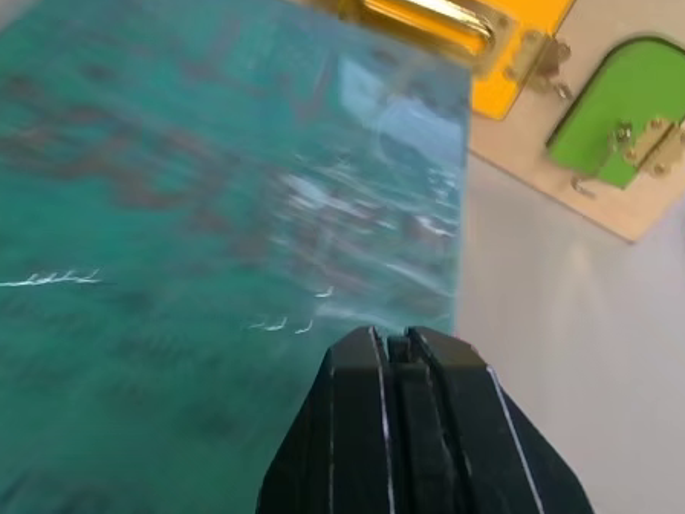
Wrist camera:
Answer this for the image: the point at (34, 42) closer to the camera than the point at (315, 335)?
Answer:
No
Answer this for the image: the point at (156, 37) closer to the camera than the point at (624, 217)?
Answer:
Yes
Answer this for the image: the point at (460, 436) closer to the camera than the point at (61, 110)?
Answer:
Yes
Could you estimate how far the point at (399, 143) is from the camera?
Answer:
199 millimeters
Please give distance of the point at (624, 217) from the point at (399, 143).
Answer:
173 millimeters
